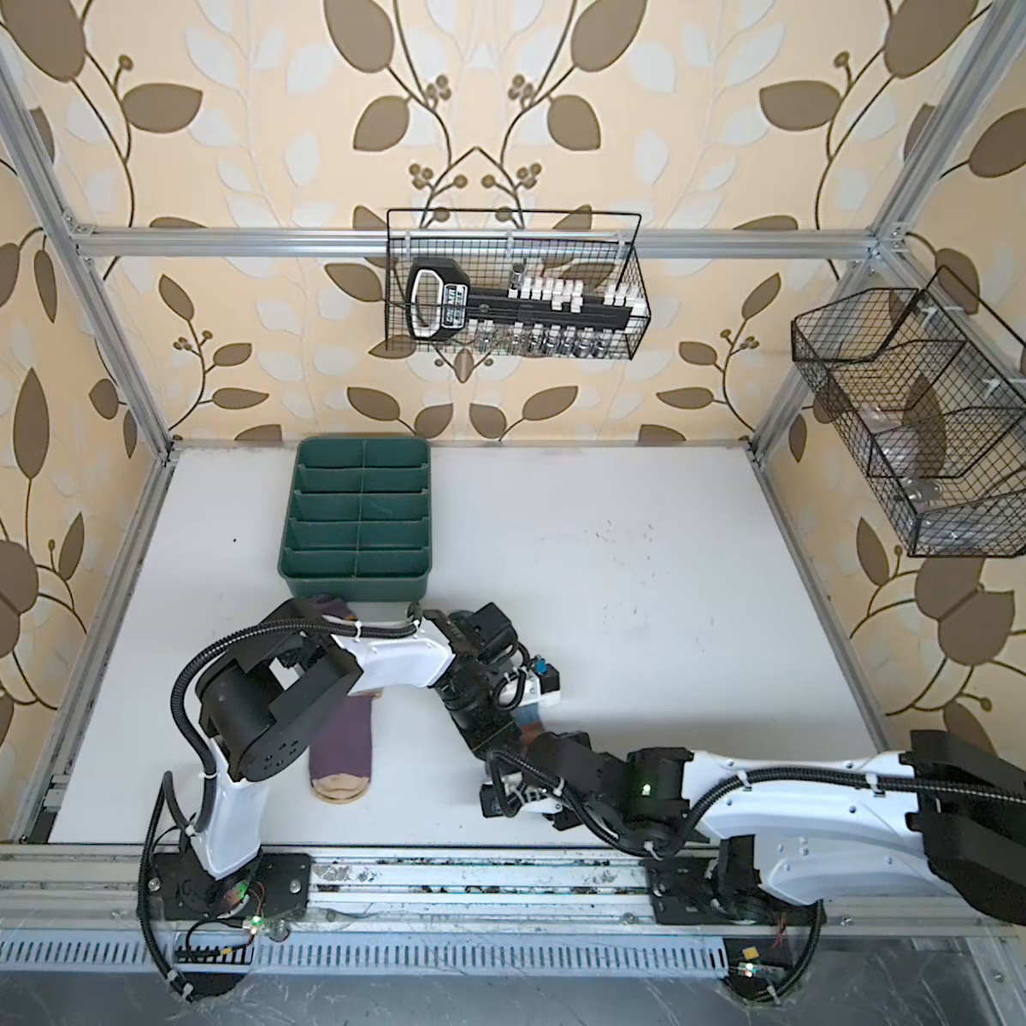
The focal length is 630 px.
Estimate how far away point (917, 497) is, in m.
0.728
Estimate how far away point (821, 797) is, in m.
0.489
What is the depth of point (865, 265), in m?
0.936
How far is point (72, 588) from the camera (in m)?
0.974
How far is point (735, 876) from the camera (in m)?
0.650
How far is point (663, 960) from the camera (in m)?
0.709
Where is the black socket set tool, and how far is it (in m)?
(442, 303), 0.852 m
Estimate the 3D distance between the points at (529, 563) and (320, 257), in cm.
59.1
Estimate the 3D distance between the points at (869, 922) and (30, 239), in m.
1.378
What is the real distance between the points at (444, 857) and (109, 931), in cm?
39.7
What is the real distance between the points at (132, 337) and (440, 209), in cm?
56.7
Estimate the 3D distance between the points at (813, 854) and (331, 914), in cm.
51.4
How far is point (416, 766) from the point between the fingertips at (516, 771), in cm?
13.2
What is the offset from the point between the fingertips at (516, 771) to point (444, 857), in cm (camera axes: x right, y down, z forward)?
-9.8, 8.4, -5.2
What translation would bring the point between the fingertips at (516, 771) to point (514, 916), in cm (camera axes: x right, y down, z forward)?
-1.7, 13.2, -9.1
